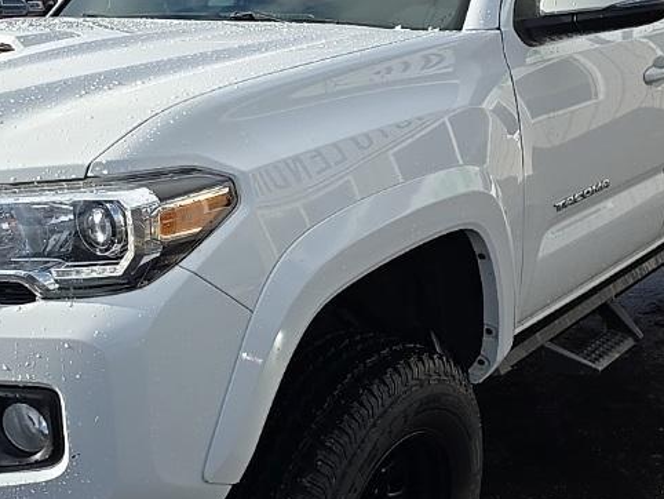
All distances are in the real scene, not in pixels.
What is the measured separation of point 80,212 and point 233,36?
97 cm

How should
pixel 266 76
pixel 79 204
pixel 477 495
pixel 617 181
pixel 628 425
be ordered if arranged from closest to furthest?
pixel 79 204
pixel 266 76
pixel 477 495
pixel 617 181
pixel 628 425

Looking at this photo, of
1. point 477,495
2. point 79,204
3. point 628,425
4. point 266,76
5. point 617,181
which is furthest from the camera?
point 628,425

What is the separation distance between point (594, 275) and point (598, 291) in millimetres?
171

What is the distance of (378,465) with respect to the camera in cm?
209

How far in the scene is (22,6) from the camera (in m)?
4.99

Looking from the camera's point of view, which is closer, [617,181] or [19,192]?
[19,192]

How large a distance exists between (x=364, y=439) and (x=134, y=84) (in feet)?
2.72

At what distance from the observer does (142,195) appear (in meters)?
1.66

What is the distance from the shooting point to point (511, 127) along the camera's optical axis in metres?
2.52

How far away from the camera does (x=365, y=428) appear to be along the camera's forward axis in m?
2.00

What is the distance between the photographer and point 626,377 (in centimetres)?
424

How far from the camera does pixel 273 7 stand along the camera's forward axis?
2920mm

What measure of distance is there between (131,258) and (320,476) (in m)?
0.59

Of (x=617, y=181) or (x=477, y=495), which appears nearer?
(x=477, y=495)

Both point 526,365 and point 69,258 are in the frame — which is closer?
point 69,258

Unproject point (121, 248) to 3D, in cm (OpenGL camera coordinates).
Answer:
(-35, 0, -165)

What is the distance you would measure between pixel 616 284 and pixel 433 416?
4.78 ft

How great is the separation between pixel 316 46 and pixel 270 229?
0.68 meters

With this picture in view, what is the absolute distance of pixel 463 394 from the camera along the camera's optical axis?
2.30 metres

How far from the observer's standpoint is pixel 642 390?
4090mm

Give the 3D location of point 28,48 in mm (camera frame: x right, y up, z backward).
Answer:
(-711, 471, -2293)

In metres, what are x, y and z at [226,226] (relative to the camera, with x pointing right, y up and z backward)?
(-0.18, 0.04, -1.74)
